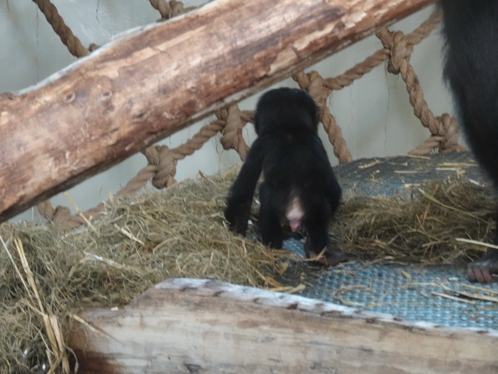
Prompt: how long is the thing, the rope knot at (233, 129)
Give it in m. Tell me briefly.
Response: 0.14 m end to end.

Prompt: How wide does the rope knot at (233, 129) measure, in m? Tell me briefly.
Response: Somewhere near 0.06 m.

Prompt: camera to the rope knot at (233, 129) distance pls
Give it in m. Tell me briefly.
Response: It's 2.28 m away.

